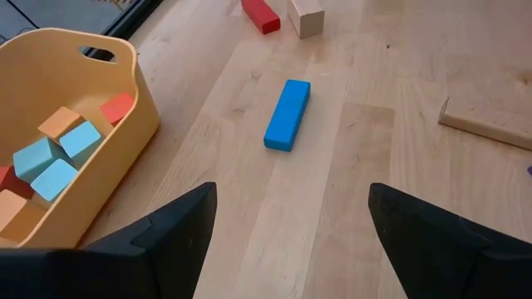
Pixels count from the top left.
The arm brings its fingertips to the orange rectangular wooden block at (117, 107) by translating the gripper 0.15 m left, 0.01 m up and 0.15 m forward.
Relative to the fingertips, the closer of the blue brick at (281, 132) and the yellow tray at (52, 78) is the blue brick.
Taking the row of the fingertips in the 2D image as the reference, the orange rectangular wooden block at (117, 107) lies above it.
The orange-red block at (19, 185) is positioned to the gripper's left.
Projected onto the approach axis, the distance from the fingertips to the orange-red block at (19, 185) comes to 0.11 m.
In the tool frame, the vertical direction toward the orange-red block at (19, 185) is down.
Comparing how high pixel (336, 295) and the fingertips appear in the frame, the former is lower.
